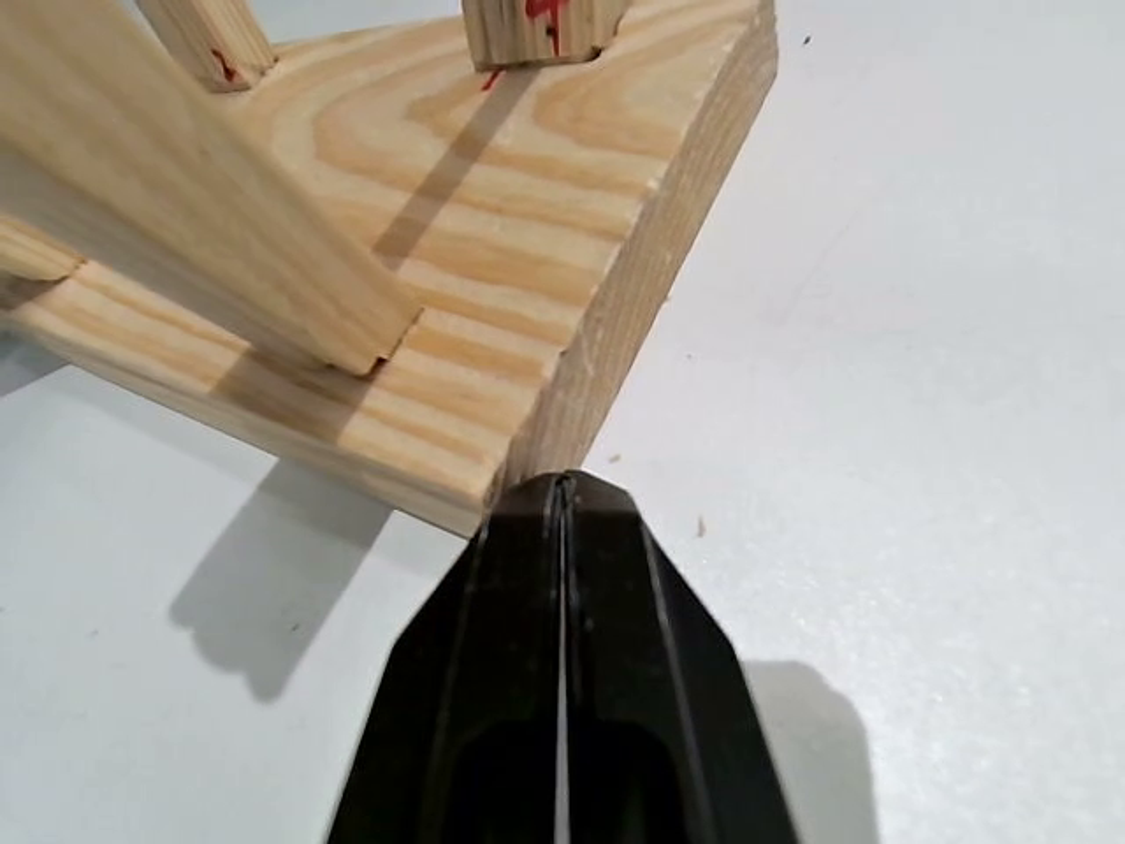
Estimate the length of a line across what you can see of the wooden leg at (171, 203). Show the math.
Actual size ~ 2.3 cm
Edges: (111, 265), (242, 132)
Size in the image = sqrt((242 - 111)**2 + (265 - 132)**2) = 187 px
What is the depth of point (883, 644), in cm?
7.9
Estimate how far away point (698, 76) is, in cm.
11.7
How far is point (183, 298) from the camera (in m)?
0.075
